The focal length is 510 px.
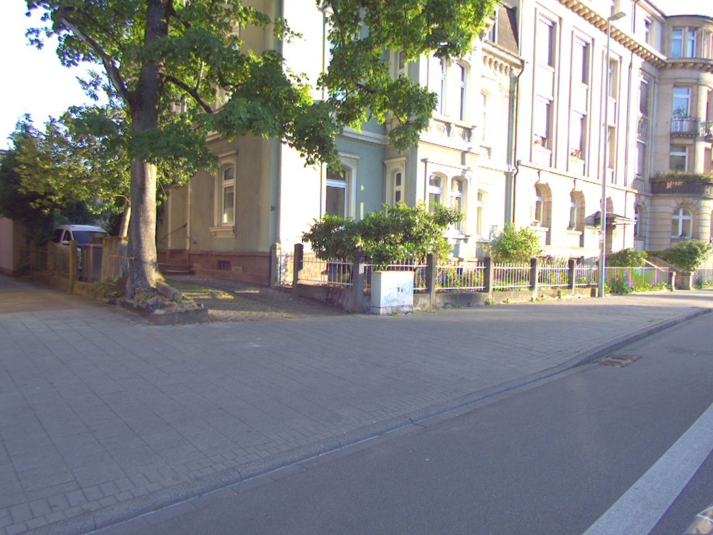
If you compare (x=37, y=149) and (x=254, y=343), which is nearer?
(x=254, y=343)

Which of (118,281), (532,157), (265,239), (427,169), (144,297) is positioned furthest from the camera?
(532,157)

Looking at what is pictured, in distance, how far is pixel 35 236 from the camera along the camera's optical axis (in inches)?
726

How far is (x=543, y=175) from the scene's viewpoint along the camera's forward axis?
79.5 ft

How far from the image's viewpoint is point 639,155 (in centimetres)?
3199

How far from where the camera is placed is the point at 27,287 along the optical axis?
14.1m

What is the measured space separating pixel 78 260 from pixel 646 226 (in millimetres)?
32655

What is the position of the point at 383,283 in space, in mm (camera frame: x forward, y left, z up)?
(11567, -594, -354)

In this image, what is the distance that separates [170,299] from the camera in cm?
897

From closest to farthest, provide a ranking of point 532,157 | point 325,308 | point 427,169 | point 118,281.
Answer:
point 118,281
point 325,308
point 427,169
point 532,157

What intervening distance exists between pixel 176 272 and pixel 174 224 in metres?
2.90

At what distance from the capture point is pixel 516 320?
11.7 meters

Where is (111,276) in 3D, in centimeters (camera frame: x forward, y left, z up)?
(1104, 560, -20)

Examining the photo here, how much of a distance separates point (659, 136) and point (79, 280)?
34.8 meters

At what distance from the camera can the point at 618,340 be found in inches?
389

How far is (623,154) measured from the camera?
3035cm

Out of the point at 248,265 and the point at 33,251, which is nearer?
the point at 248,265

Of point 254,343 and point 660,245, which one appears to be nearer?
point 254,343

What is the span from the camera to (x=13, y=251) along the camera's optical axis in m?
19.7

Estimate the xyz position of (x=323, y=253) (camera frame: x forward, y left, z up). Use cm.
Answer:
(1253, 82, 34)

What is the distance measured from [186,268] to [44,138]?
698cm

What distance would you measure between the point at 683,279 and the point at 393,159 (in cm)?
1964

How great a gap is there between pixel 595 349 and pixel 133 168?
901cm
